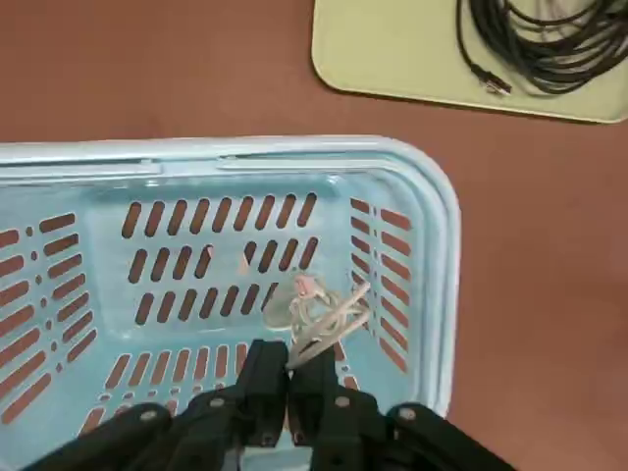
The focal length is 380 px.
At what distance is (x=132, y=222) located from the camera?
375mm

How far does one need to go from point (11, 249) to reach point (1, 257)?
0.011 metres

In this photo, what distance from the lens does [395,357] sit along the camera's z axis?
0.313 m

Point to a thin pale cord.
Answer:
(324,312)

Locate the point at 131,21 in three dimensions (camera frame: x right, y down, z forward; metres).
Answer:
(-0.165, -0.195, 0.335)

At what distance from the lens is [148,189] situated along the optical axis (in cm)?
37.2

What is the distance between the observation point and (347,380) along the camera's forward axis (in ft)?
1.150

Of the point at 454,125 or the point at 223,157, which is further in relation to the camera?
the point at 454,125

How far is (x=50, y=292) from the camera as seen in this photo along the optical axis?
30.7cm

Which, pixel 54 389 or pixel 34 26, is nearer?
pixel 54 389

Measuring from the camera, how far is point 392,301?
1.034 ft

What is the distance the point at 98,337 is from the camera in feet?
1.215

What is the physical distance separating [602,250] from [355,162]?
1.421 ft

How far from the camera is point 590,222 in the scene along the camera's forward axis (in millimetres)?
466

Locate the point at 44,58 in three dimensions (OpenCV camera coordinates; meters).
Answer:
(-0.239, -0.159, 0.331)

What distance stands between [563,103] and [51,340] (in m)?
0.557

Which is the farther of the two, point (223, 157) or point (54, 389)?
point (54, 389)

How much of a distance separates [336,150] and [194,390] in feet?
0.816
